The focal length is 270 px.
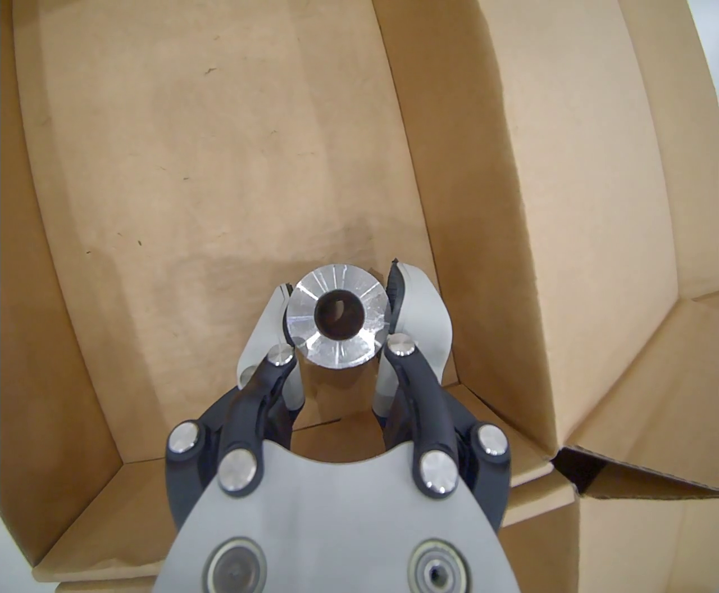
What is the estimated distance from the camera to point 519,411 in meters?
0.108

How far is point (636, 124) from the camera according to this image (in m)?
0.162

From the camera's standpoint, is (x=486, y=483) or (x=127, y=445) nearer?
(x=486, y=483)

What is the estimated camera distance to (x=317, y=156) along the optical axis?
144 millimetres

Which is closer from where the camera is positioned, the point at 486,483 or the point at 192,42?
the point at 486,483

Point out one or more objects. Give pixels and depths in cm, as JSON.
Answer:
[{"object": "silver bushing", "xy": [336, 344], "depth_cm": 10.0}]

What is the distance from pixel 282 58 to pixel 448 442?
0.610ft

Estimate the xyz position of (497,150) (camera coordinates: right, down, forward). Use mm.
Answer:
(48, -45, 88)

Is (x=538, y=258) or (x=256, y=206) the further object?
(x=256, y=206)

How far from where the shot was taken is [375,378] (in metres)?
0.155

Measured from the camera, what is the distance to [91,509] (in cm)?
11.7

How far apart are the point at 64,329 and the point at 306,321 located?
0.142 metres

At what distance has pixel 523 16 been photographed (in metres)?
0.092

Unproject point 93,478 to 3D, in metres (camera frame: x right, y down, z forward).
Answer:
(-0.136, 0.101, 0.126)

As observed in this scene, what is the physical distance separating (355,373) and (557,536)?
0.123 metres

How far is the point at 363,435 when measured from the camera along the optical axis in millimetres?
137

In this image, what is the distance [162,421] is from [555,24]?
10.95 inches

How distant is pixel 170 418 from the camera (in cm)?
14.8
